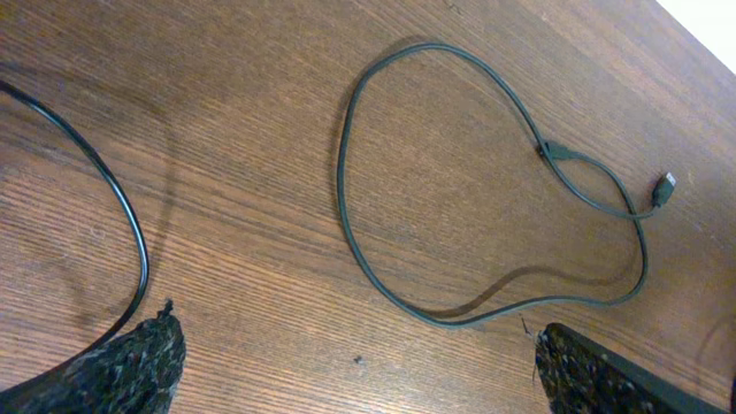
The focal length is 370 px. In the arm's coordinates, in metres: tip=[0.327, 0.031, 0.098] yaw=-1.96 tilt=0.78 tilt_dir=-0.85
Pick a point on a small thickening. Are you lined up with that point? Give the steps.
Small thickening: pixel (544, 151)
Spot straight below the gripper: (280, 314)
Offset right in the image ≈ 0.203 m
Offset up in the image ≈ 0.125 m
Image right, in the arm's axes = (cos(yaw), sin(yaw)) = (cos(-1.96), sin(-1.96)) = (-0.379, -0.925)
Image up, in the arm's axes = (-sin(yaw), cos(yaw)) = (0.925, -0.379)
Move = offset right * image right + offset up * image up = 0.203 * (-0.379, -0.925) + 0.125 * (0.925, -0.379) = (0.039, -0.235) m
New position = tip + move = (0.327, 0.031) + (0.039, -0.235) = (0.366, -0.204) m
Distance to move = sqrt(0.039^2 + (-0.235)^2) = 0.238 m
Lined up (within 0.02 m)? 0.238 >= 0.02, so no
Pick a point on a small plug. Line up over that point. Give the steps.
Small plug: pixel (665, 188)
Spot straight below the gripper: (280, 314)
Offset right in the image ≈ 0.367 m
Offset up in the image ≈ 0.116 m
Image right, in the arm's axes = (cos(yaw), sin(yaw)) = (cos(-1.96), sin(-1.96)) = (-0.379, -0.925)
Image up, in the arm's axes = (-sin(yaw), cos(yaw)) = (0.925, -0.379)
Move = offset right * image right + offset up * image up = 0.367 * (-0.379, -0.925) + 0.116 * (0.925, -0.379) = (-0.032, -0.383) m
New position = tip + move = (0.327, 0.031) + (-0.032, -0.383) = (0.295, -0.352) m
Distance to move = sqrt((-0.032)^2 + (-0.383)^2) = 0.384 m
Lined up before the move (within 0.02 m)? 0.384 >= 0.02, so no
